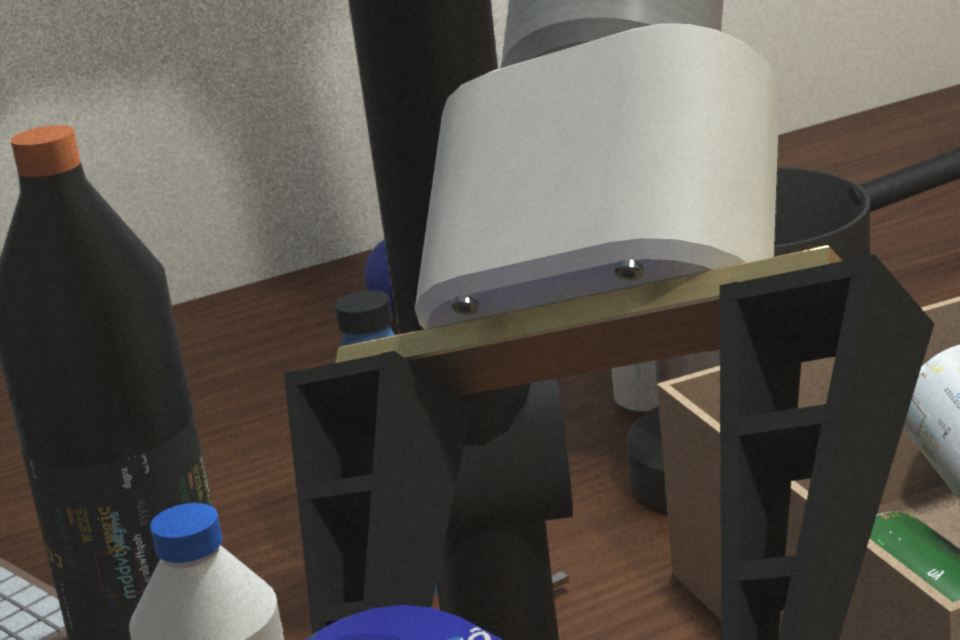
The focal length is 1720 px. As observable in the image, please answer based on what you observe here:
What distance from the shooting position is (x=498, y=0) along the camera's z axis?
59.05 inches

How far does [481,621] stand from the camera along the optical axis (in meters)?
0.733

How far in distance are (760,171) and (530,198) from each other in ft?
0.134

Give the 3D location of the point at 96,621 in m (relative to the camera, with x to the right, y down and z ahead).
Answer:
(-0.196, 0.154, 0.880)

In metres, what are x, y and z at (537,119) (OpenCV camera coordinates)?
(0.011, -0.037, 0.315)

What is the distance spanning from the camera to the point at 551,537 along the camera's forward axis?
3.388 feet

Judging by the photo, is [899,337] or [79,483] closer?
[899,337]

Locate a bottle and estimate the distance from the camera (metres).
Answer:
(92,385), 0.826 metres

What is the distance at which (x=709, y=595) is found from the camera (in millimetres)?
939

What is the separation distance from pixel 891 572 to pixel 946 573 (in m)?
0.093

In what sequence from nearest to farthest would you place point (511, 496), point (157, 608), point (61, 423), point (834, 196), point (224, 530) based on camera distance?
point (511, 496)
point (157, 608)
point (61, 423)
point (224, 530)
point (834, 196)

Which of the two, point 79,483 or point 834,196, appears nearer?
point 79,483

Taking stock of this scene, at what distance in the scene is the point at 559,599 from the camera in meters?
0.970

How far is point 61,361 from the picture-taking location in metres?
0.820

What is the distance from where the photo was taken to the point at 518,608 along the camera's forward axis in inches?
28.82

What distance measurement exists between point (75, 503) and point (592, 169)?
604 mm

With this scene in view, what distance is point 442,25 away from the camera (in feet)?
1.969

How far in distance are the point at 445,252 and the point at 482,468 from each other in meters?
0.388
